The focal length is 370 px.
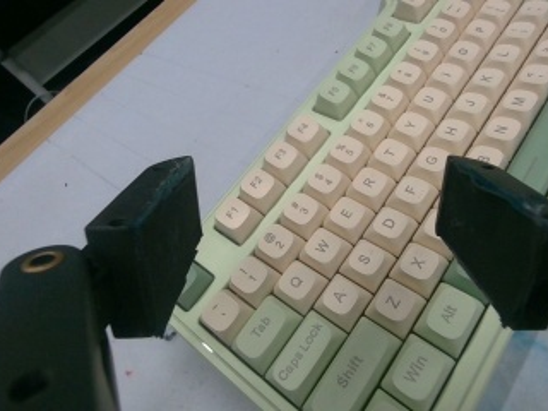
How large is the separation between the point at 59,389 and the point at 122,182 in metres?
0.249

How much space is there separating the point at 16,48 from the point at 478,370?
5.467ft

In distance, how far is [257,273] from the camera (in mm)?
161

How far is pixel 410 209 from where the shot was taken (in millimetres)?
158

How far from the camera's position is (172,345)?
0.196 meters

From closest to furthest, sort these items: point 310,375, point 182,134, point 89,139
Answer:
point 310,375
point 182,134
point 89,139

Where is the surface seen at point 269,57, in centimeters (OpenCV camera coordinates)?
(-0.3, -12.0, 30.1)

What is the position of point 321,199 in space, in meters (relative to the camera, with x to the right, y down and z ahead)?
(0.022, -0.003, 0.174)

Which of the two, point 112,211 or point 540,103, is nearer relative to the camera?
point 112,211

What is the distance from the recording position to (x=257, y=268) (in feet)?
0.531

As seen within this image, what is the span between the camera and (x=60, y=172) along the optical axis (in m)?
0.313

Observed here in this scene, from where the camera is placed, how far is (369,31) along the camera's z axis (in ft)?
0.716

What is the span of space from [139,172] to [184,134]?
4.3cm

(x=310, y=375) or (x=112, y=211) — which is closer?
(x=112, y=211)

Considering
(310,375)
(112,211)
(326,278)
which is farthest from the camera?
(326,278)

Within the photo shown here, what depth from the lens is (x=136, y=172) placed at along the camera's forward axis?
0.921ft

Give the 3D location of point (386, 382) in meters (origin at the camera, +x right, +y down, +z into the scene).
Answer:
(0.040, 0.063, 0.129)

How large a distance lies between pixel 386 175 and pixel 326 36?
0.563 ft

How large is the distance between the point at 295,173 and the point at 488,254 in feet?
0.372

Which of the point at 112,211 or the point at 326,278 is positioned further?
the point at 326,278

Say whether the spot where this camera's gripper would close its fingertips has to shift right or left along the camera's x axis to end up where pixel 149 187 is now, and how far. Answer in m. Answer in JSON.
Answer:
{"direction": "left", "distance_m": 0.042}

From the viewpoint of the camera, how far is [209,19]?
1.199ft

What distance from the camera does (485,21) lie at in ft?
0.645

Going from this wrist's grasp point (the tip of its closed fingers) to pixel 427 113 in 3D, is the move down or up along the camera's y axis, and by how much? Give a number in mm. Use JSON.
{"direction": "up", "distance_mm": 41}

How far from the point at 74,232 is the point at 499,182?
268mm

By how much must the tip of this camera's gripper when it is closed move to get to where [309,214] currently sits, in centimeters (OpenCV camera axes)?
(0.4, 0.9, 6.1)

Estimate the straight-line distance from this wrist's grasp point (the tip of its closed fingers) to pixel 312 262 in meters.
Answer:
0.060
